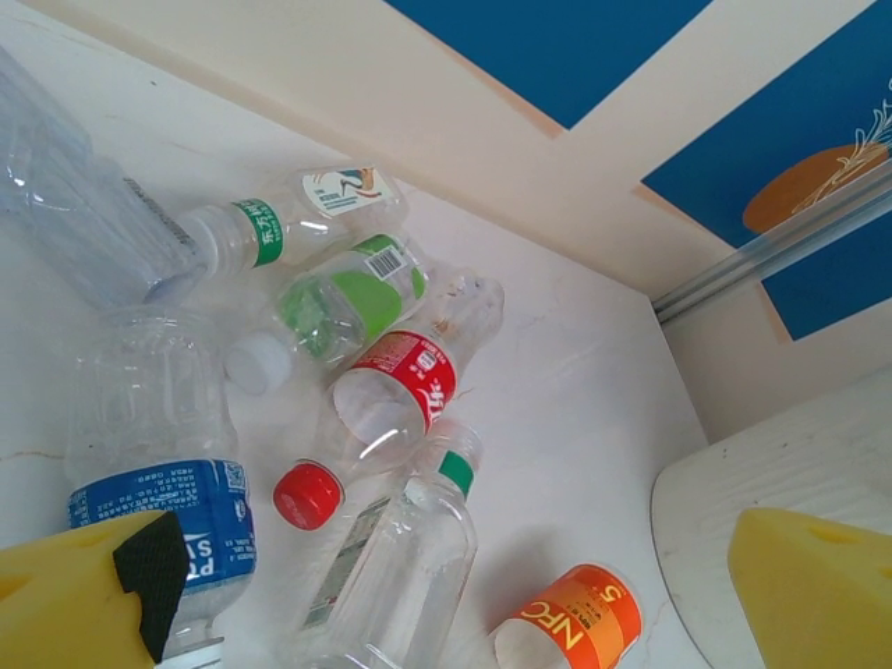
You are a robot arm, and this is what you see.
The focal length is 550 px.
Sweeping your eyes across from the right edge, would the red cap @ [308, 495] be seen before or after the midpoint? -> After
Swinging the camera right or left: which one points it more away from the red cap @ [308, 495]? -> Right
